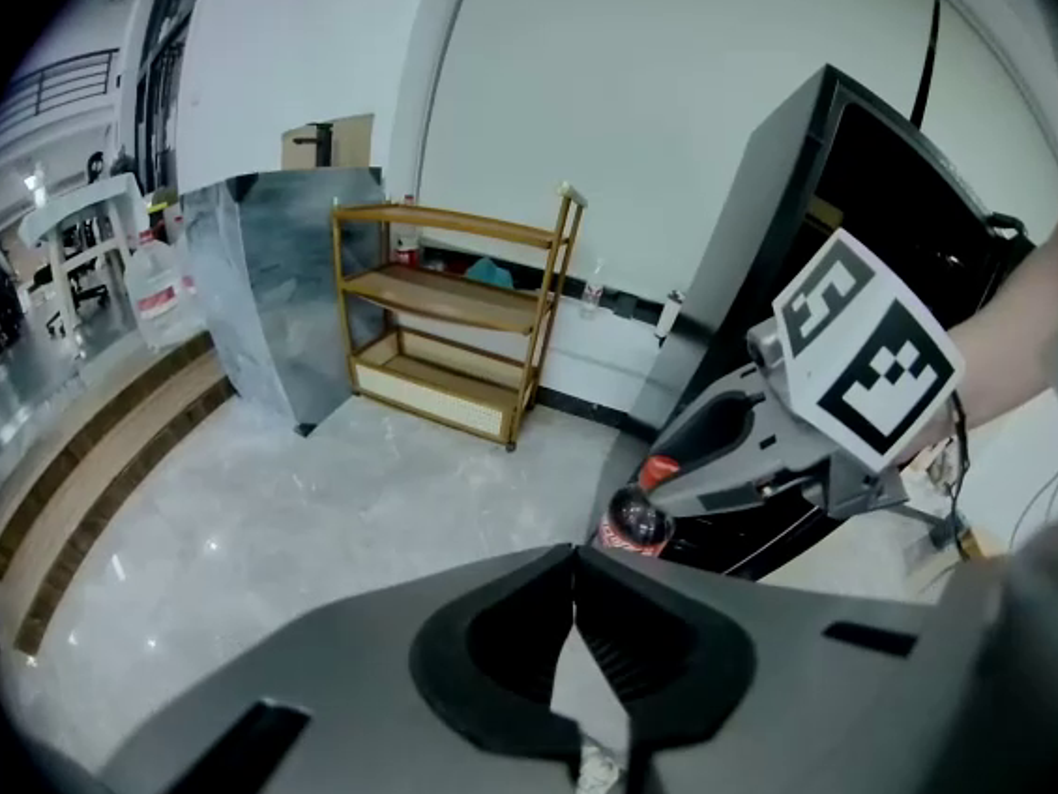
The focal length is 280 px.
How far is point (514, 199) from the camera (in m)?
0.894
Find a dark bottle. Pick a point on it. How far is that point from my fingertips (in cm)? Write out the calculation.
Where the fingertips would meet: at (590, 536), depth ≈ 11.0 cm
Dark bottle: at (633, 525), depth ≈ 19.5 cm
Forward = object depth − fingertip depth = 19.5 − 11.0 = 8.5 cm
Right of the fingertips ≈ 3.7 cm
Down from the fingertips ≈ 3.4 cm
Distance = √(forward² + right² + down²) = √(8.5² + 3.7² + 3.4²) = 9.9 cm
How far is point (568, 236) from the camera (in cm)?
79.5
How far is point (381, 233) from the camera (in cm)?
81.7
